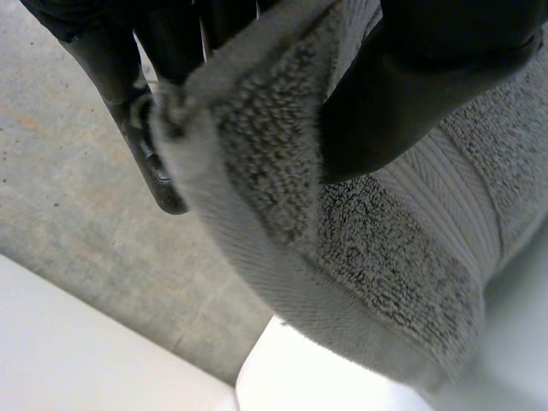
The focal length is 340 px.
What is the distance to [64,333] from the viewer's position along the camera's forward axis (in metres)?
0.491

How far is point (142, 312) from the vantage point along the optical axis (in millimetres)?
646

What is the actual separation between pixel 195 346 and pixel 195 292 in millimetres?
108

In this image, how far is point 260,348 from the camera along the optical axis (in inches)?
26.07

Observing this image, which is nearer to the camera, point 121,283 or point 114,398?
point 114,398

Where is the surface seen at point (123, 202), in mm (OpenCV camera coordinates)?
(-290, -11, 642)

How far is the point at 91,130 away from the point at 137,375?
0.442 m

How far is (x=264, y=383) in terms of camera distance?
22.12 inches

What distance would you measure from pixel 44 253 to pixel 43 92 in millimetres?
295

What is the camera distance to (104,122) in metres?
0.637

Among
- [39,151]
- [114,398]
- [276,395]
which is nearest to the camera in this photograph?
[114,398]

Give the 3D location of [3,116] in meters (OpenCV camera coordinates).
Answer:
(-0.487, -0.166, 0.598)

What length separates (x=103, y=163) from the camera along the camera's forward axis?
25.01 inches

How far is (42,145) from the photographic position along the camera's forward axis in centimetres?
61.2

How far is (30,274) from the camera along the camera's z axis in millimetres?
592

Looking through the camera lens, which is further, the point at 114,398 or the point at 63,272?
the point at 63,272

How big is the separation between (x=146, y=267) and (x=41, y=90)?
38.0cm
